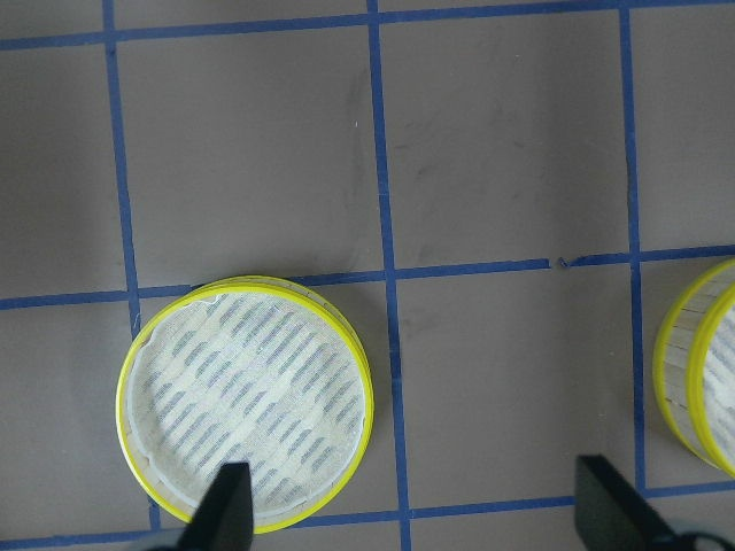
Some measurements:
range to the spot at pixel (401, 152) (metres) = 0.502
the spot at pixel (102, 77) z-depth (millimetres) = 489
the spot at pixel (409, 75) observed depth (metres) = 0.497
